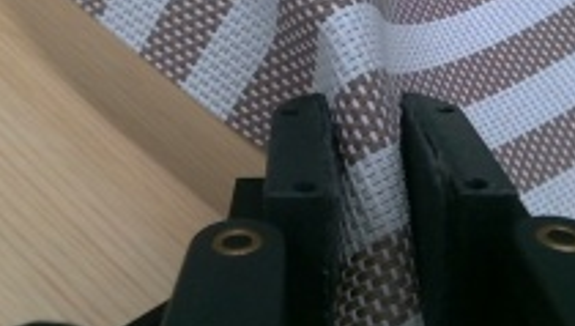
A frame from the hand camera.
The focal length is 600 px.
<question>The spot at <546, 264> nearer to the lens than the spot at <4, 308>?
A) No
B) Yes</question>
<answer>B</answer>
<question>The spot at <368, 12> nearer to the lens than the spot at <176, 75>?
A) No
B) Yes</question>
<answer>B</answer>
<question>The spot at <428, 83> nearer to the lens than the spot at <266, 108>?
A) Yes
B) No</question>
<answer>B</answer>
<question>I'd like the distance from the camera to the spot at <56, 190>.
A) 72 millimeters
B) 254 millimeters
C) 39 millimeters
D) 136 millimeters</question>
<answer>D</answer>
